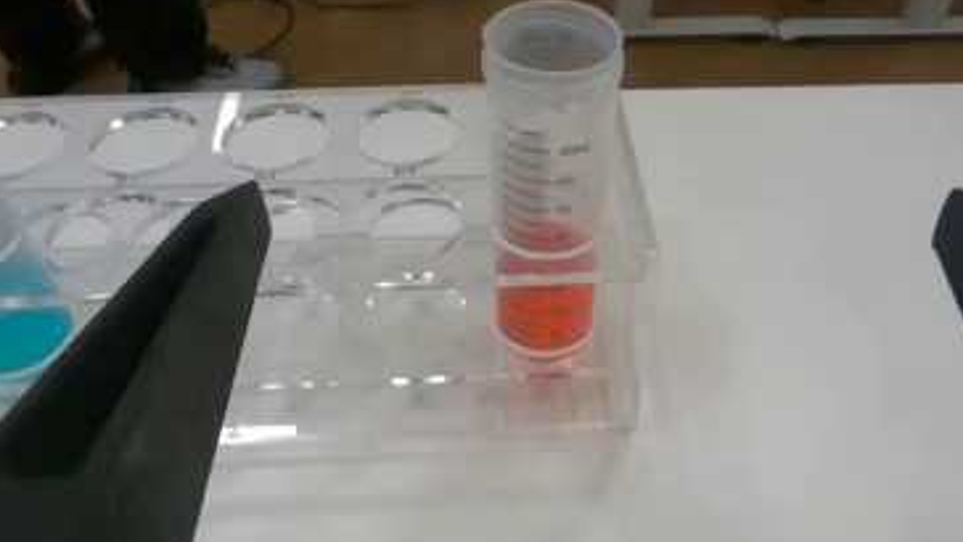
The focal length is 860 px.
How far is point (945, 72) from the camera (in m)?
1.666
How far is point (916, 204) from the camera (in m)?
0.325
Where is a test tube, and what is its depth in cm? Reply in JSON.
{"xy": [554, 122], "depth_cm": 17.7}
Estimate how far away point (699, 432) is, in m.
0.252
